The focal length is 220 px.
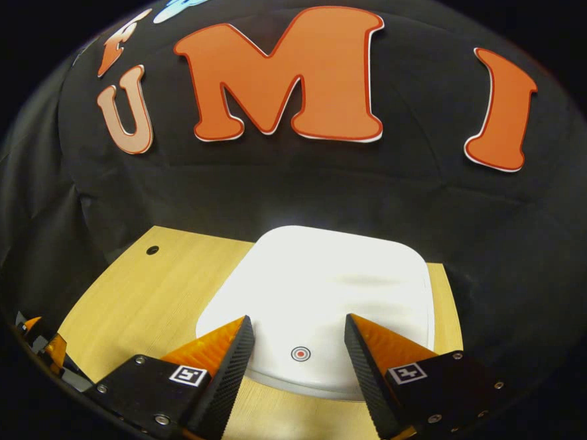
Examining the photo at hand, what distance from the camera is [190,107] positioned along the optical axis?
0.312 metres

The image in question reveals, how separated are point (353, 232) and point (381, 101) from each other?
1.028ft

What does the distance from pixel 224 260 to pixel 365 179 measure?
43.7 centimetres

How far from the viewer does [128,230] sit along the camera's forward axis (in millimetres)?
676

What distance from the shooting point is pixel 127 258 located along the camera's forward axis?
0.577 meters

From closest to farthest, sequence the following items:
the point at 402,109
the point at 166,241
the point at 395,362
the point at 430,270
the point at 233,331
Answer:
the point at 395,362, the point at 233,331, the point at 402,109, the point at 430,270, the point at 166,241

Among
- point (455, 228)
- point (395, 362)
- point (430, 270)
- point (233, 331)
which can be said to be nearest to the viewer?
point (395, 362)

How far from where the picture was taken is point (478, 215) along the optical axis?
1.042 feet

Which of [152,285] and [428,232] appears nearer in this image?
[428,232]

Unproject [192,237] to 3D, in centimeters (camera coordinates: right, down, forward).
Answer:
(-34.3, 6.4, 66.7)

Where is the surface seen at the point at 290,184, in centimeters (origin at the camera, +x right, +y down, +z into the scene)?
(-0.6, -7.8, 40.7)

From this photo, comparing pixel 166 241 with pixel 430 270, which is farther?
pixel 166 241

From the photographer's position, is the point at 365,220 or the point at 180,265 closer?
the point at 365,220

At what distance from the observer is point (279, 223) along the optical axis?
0.513 meters

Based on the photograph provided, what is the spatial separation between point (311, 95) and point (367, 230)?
1.072ft

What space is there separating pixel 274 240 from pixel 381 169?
22.3 centimetres

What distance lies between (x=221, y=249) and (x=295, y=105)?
0.494 metres

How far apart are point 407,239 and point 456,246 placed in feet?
0.456

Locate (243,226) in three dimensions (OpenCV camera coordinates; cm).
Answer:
(-13.7, 2.1, 56.7)

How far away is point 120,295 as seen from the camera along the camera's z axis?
43.1 cm

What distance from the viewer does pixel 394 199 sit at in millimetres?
364

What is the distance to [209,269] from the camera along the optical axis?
1.755 feet

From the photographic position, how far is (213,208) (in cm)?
53.9
